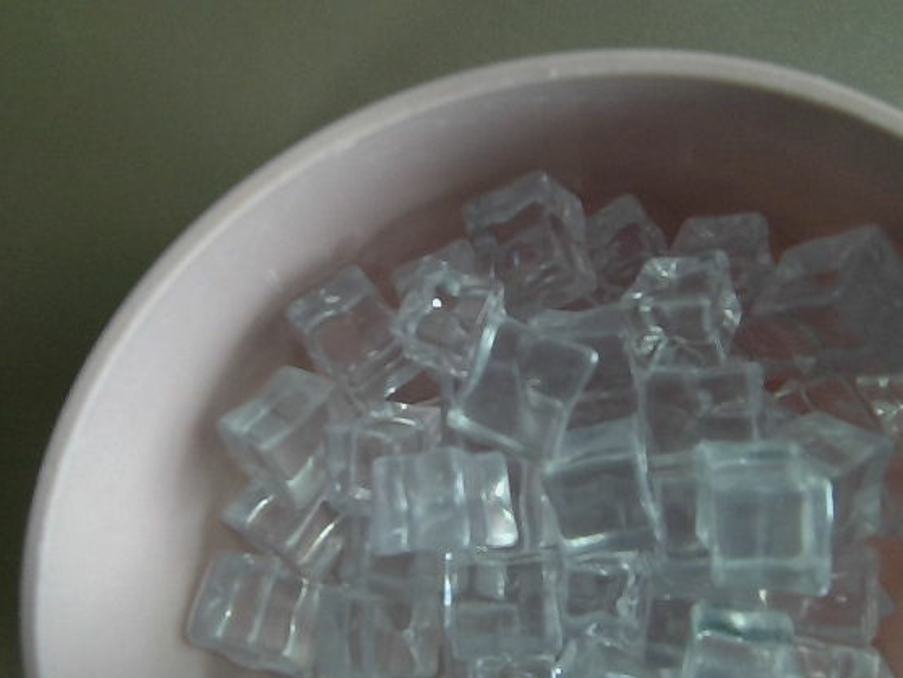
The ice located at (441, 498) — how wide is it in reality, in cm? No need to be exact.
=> 2cm wide.
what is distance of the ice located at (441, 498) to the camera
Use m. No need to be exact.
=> 0.15m, roughly.
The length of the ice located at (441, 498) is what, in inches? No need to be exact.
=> I'd guess 1in.
